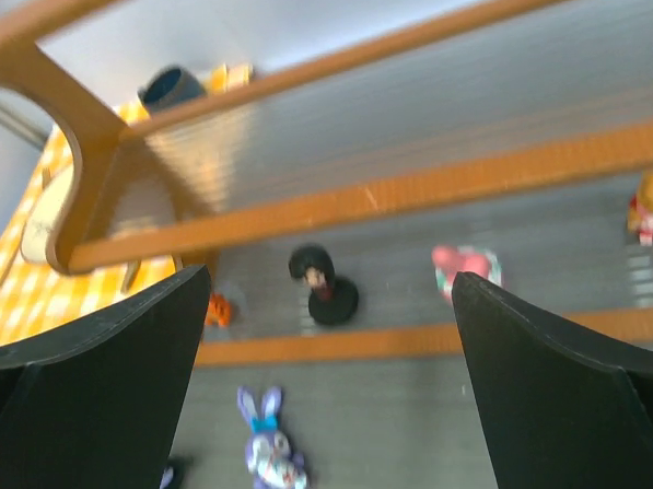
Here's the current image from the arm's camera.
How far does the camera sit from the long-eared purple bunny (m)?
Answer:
The long-eared purple bunny sits about 0.302 meters away.
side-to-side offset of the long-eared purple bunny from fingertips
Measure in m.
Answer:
That's 0.039 meters to the left.
